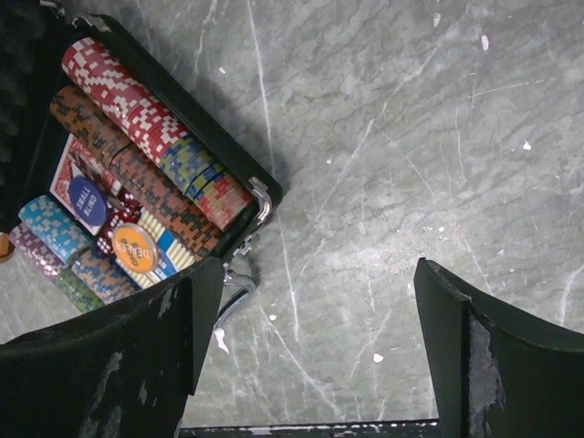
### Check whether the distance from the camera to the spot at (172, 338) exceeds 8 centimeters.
Yes

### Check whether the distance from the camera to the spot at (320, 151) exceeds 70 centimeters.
No

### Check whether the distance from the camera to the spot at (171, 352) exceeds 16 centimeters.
No

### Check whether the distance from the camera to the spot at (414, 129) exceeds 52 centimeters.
No

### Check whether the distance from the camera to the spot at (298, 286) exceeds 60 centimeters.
No

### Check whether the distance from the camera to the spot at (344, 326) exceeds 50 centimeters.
No

